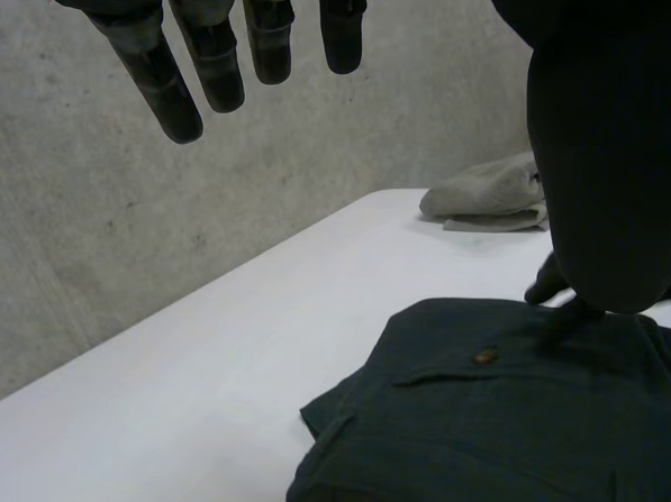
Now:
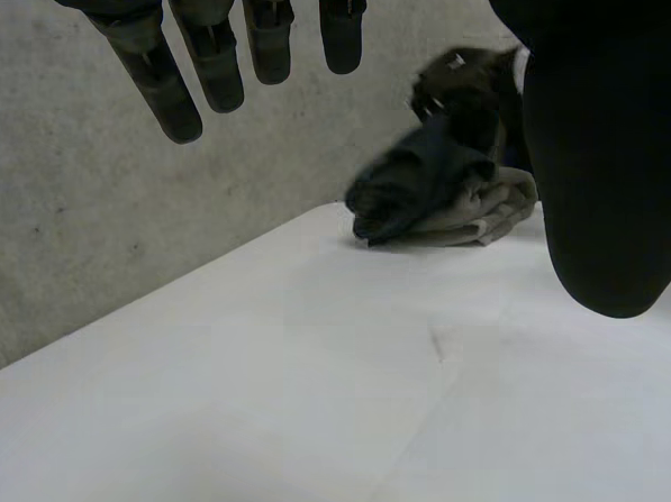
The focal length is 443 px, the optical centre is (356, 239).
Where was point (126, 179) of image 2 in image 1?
[187, 172]
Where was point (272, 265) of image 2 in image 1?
[328, 253]
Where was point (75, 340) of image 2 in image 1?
[149, 326]
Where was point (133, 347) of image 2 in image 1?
[202, 333]
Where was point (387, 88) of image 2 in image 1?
[434, 69]
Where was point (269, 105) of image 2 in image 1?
[318, 91]
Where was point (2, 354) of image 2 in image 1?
[86, 338]
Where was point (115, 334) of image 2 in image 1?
[184, 320]
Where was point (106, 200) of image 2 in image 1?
[170, 193]
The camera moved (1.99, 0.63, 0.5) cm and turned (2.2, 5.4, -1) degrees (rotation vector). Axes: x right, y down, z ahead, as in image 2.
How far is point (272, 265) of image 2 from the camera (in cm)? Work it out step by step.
Match in image 1: (328, 253)
Lens distortion: small
With the camera's turn undone = (328, 253) rotated by (-2.2, -5.4, 1) degrees = (285, 269)
Disparity in x = 285 - 272 = 13 px
Pixels from centre = 285 - 356 = -71 px
Depth = (focal length * move right - pixels from centre * move ahead) / disparity = (443 * 1.99 - (-71) * 0.5) / 13 = (881.57 - (-35.5)) / 13 = 917.07 / 13 = 70.5 cm
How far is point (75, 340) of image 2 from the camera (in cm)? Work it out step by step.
Match in image 1: (149, 326)
Lens distortion: small
With the camera's turn undone = (149, 326) rotated by (-2.2, -5.4, 1) degrees = (92, 345)
Disparity in x = 92 - 75 = 17 px
Pixels from centre = 92 - 356 = -264 px
Depth = (focal length * move right - pixels from centre * move ahead) / disparity = (443 * 1.99 - (-264) * 0.5) / 17 = (881.57 - (-132)) / 17 = 1013.57 / 17 = 59.6 cm
